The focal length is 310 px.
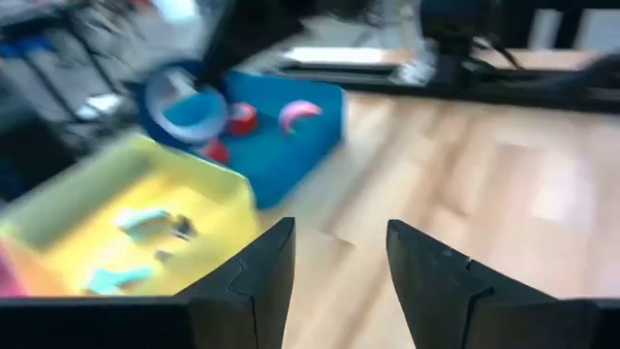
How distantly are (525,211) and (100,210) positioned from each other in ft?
1.684

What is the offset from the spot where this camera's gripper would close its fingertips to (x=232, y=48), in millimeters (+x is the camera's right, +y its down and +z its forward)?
(-60, -99, 85)

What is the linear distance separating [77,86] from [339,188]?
3833mm

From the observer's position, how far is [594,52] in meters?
0.462

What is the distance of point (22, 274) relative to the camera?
28.9cm

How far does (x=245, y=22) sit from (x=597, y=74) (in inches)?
15.75

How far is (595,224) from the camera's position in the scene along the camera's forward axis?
10.33 inches

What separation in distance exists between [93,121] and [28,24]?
0.815 meters

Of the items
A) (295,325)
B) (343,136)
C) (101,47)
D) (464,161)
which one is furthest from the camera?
(101,47)

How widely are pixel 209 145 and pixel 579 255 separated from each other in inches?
16.66

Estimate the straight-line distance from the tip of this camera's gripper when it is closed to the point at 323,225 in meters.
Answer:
0.220

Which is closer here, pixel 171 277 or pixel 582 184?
pixel 171 277

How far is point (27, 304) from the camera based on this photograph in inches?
1.40

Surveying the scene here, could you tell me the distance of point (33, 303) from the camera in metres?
0.036

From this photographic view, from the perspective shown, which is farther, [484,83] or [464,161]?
[484,83]

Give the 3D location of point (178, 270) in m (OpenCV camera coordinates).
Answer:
(-0.113, 0.079, 0.265)

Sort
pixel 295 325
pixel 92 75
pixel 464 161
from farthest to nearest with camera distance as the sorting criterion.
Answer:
pixel 92 75
pixel 464 161
pixel 295 325

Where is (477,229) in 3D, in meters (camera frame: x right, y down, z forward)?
(0.149, 0.047, 0.284)

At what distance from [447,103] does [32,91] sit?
348.4cm

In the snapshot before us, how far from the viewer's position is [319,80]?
58.8cm

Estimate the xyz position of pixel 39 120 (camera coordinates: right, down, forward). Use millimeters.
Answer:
(-1862, -388, 2114)

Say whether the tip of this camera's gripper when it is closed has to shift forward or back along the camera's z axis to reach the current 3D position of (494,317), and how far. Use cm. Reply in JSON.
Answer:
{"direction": "back", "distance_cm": 5.8}

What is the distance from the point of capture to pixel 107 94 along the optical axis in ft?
10.385

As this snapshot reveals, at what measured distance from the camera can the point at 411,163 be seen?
0.371 metres

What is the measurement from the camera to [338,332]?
24.2 centimetres

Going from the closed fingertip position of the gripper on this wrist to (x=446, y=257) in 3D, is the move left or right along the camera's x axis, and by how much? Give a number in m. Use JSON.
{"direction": "right", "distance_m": 0.022}

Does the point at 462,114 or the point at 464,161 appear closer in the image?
the point at 464,161
